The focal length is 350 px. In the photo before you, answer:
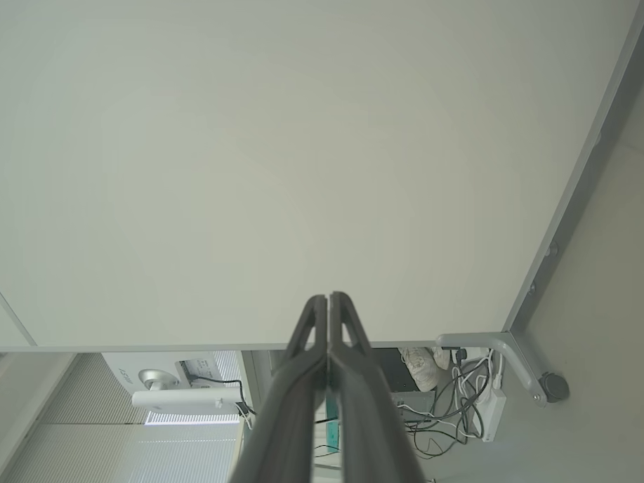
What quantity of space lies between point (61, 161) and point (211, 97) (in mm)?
288

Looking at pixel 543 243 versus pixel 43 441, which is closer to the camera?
pixel 543 243

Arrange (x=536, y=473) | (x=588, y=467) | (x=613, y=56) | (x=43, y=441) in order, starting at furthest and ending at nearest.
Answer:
(x=43, y=441)
(x=536, y=473)
(x=588, y=467)
(x=613, y=56)

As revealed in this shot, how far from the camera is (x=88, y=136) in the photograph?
1.909 ft

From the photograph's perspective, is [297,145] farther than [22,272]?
No

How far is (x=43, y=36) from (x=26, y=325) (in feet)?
2.147

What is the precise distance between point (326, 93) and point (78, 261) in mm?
596

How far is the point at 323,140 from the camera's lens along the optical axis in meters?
0.601

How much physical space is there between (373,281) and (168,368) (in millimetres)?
847

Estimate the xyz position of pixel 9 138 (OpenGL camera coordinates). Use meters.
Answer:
(-0.516, 0.170, -0.576)

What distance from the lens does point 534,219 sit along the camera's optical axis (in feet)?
2.267

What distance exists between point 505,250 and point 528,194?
0.128 metres

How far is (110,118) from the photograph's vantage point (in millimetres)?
570

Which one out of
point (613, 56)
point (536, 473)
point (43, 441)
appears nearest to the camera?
point (613, 56)

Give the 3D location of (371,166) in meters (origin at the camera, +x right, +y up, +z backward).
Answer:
(0.087, 0.132, -0.626)

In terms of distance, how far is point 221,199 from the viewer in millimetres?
650

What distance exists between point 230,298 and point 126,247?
23.4cm

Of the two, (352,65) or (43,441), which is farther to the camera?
(43,441)

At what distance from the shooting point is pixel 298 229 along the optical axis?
0.689 metres

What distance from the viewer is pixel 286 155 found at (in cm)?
61.3

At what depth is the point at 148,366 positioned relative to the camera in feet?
3.814

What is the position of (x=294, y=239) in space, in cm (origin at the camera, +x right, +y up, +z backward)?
(-5.5, 0.2, -70.1)

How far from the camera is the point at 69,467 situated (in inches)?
86.73
